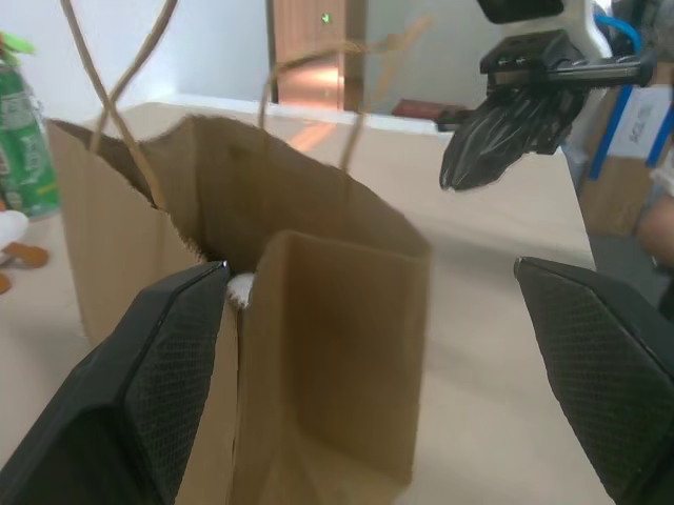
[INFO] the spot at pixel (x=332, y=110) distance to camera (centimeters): 82.0
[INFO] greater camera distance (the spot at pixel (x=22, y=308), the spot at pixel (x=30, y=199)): spot at pixel (x=30, y=199)
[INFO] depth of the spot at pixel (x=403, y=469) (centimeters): 20.2
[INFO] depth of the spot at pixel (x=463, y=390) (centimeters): 25.1
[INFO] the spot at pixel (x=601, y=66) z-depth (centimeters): 20.6
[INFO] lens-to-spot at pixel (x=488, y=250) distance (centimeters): 38.8
